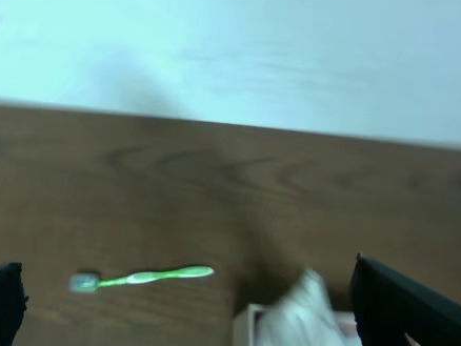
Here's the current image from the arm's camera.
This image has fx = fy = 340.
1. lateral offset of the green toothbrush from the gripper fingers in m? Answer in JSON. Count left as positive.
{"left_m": 0.126}
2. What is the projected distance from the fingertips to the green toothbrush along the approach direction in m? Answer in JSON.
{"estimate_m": 0.262}
